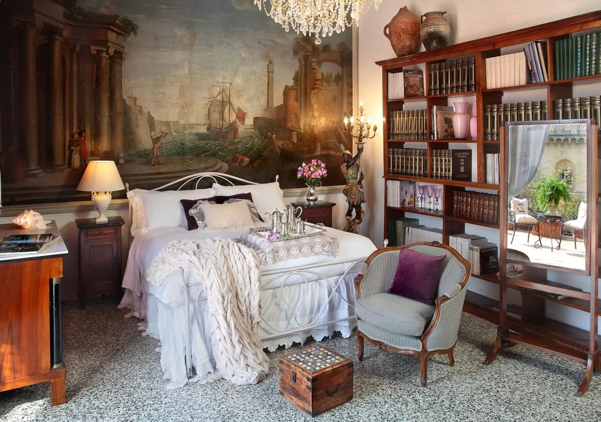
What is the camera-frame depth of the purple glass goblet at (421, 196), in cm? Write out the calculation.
Opposite edges: (421, 185), (422, 208)
Physical span across the line of sight ~ 27.5 cm
Span in the image = sqrt((422 - 421)**2 + (208 - 185)**2) = 23 px
Focal length ~ 520 px
Distance = focal length * physical span / span in the image = 520 * 27.5 / 23 = 621.7 cm
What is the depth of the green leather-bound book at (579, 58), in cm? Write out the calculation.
Opposite edges: (579, 35), (578, 77)
Physical span across the line of sight ~ 33.9 cm
Span in the image = sqrt((579 - 578)**2 + (77 - 35)**2) = 42 px
Distance = focal length * physical span / span in the image = 520 * 33.9 / 42 = 419.7 cm
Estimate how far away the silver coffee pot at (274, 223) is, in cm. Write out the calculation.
Opposite edges: (276, 208), (276, 234)
Physical span across the line of sight ~ 23.7 cm
Span in the image = 234 - 208 = 26 px
Distance = focal length * physical span / span in the image = 520 * 23.7 / 26 = 474.0 cm
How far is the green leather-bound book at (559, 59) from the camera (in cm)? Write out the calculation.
Opposite edges: (558, 40), (560, 79)
Physical span across the line of sight ~ 33.6 cm
Span in the image = sqrt((560 - 558)**2 + (79 - 40)**2) = 39 px
Distance = focal length * physical span / span in the image = 520 * 33.6 / 39 = 448.0 cm
